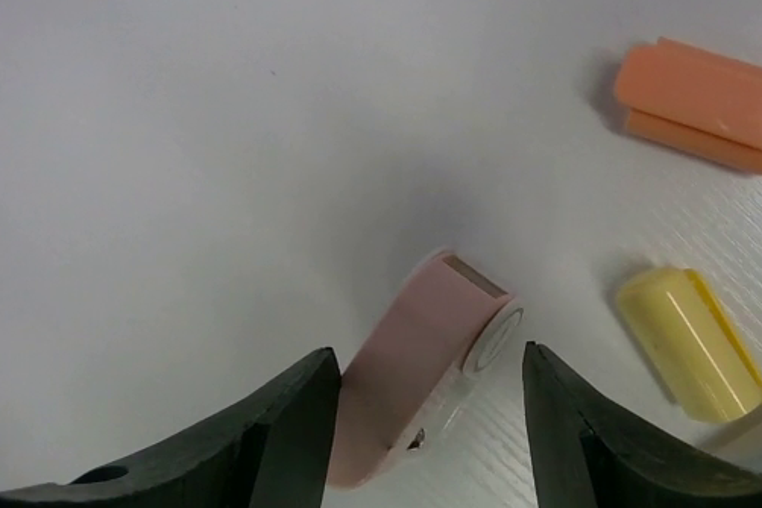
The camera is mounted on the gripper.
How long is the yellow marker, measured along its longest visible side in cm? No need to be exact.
4 cm.

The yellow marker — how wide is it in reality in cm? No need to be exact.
2 cm.

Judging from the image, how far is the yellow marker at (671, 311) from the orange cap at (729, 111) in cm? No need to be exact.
5 cm.

